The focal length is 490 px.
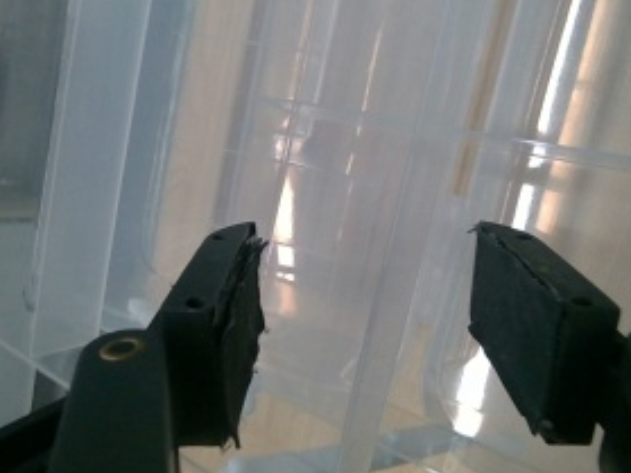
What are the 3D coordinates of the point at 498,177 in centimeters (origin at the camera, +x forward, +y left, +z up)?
(27.2, -10.2, 3.3)

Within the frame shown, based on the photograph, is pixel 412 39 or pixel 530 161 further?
pixel 412 39

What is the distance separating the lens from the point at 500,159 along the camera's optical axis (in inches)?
10.67

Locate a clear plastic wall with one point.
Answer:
[403,302]

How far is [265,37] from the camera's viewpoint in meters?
0.34

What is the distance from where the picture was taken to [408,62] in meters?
0.29

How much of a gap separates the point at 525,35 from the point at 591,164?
78 mm

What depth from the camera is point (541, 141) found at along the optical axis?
26.1 cm

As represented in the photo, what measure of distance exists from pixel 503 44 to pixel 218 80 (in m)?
0.20

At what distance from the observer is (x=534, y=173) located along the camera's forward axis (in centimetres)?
26.3

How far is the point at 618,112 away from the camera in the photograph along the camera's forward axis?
24.4cm

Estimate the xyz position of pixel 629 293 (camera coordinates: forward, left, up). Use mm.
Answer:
(243, -157, -28)

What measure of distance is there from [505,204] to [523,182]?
0.01m

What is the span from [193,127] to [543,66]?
0.25 m

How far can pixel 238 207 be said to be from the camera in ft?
1.18

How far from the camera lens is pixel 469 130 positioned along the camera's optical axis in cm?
27.8

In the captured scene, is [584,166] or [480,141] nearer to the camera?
[584,166]

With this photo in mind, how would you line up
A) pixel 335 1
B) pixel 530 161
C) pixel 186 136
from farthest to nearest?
pixel 186 136, pixel 335 1, pixel 530 161
